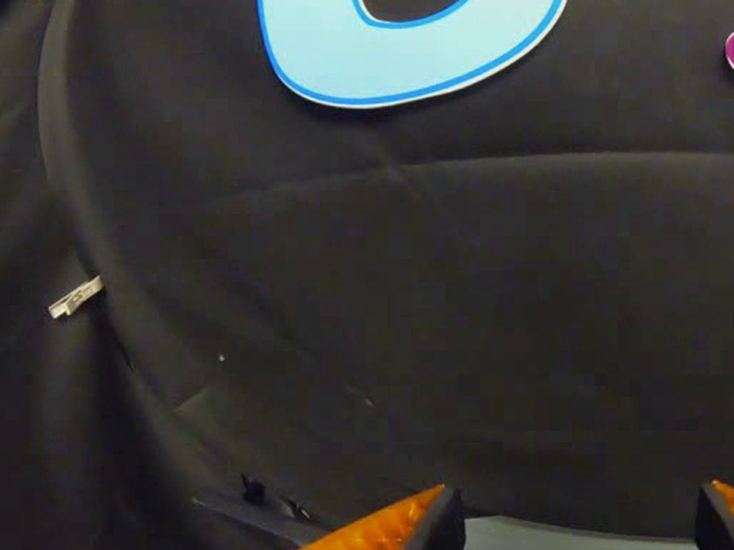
> Estimate how far the black cloth booth wall seen at (574, 294) lies from the surface at (624, 304) in the physical scene. Give it in m. Use a full sentence.
The Euclidean distance from the surface at (624, 304) to the black cloth booth wall seen at (574, 294) measures 0.047 m.
> whether the surface at (605, 514) is farther from the viewer than the black cloth booth wall seen at (574, 294)
yes
> Is the separation between the surface at (697, 282) and the camera under 0.17 m?
no
> Check the photo: how much farther is the surface at (277, 56) than the surface at (597, 40), in m? Use a full sentence.
Seen from the camera, the surface at (277, 56) lies further off than the surface at (597, 40) by about 0.126 m.
> what depth is the surface at (491, 106) at
Give it in m. Use a full sentence.
Looking through the camera, the surface at (491, 106) is about 0.332 m away.
